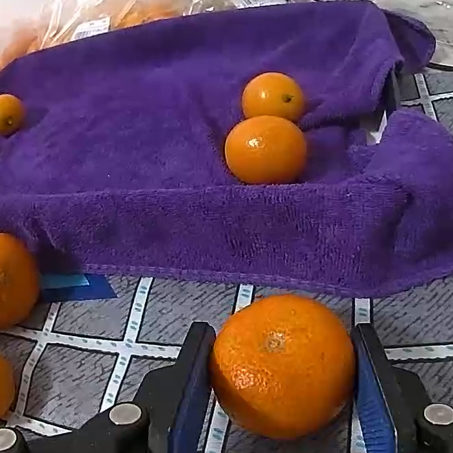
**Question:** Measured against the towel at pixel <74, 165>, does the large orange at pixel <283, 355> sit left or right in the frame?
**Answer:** right

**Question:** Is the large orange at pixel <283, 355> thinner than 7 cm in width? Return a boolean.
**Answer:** true

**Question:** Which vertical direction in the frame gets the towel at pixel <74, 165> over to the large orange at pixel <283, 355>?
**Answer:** down

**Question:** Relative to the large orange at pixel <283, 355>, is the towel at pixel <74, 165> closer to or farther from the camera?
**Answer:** farther

